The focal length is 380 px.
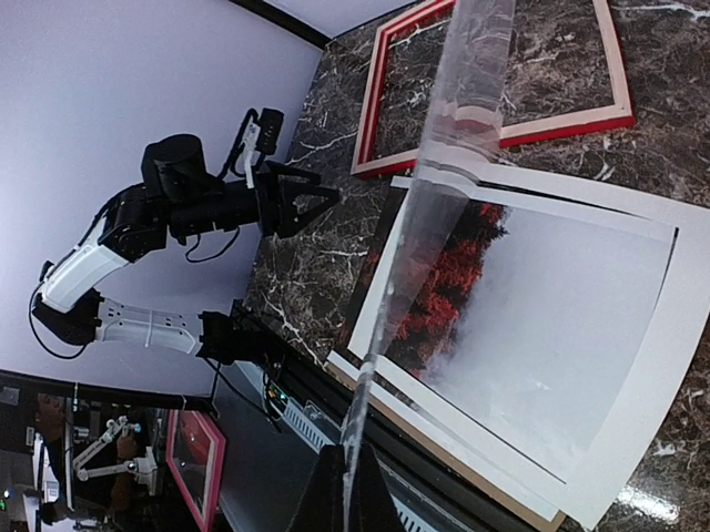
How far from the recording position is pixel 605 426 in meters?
0.26

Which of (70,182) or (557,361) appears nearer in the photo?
(557,361)

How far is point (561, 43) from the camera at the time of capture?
1.199 ft

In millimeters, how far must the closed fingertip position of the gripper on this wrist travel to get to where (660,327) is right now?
309

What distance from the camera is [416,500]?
1.297 feet

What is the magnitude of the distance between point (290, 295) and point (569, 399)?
53.7 cm

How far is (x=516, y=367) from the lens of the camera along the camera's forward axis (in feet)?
1.15

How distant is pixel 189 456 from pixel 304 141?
92.7 centimetres

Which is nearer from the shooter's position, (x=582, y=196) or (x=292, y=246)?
(x=582, y=196)

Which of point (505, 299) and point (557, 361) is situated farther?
point (505, 299)

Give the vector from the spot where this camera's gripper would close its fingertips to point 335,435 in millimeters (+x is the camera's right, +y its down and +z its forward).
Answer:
(-14, 202, 441)

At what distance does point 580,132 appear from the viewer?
0.34 metres

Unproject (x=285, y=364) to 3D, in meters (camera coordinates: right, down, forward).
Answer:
(-0.110, 0.180, 0.683)

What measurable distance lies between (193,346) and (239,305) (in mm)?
273

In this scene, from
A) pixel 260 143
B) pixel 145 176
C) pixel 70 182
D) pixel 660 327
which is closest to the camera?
pixel 660 327

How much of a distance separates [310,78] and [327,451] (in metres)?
1.00

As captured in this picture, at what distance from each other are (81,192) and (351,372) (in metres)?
0.66

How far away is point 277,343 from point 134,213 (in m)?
0.39

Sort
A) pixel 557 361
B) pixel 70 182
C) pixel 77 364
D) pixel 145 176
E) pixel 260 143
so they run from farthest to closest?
pixel 77 364, pixel 70 182, pixel 260 143, pixel 145 176, pixel 557 361

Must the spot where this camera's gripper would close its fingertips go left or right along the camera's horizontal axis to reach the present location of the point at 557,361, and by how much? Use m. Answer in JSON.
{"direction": "right", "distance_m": 0.202}

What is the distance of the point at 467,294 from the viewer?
16.40 inches

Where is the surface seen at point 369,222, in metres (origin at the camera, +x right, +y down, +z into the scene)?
(0.039, -0.069, 0.585)

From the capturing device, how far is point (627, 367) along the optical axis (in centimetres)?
26.1

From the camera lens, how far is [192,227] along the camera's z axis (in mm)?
431

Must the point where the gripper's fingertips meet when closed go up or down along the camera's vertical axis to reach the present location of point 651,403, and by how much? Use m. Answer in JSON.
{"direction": "down", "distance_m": 0.065}

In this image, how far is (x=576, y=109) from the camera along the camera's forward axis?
13.64 inches

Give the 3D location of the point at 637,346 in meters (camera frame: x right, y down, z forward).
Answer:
(0.254, 0.069, 0.258)
